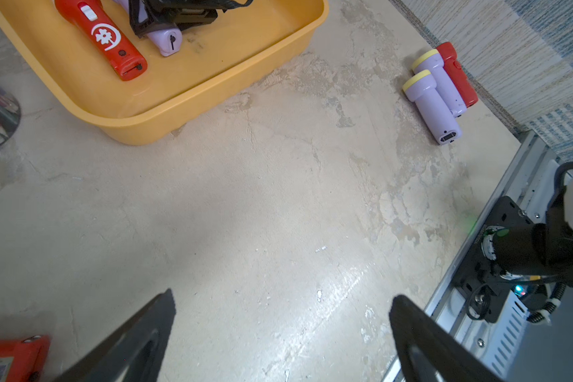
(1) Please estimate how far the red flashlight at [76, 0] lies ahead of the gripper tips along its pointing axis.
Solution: Close to 25.0 cm.
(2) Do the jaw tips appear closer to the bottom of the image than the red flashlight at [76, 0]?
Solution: Yes.
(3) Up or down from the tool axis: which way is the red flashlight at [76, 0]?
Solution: You'd move up.
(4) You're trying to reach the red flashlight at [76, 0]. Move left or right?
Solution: Should be left.
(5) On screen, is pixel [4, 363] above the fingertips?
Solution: No.
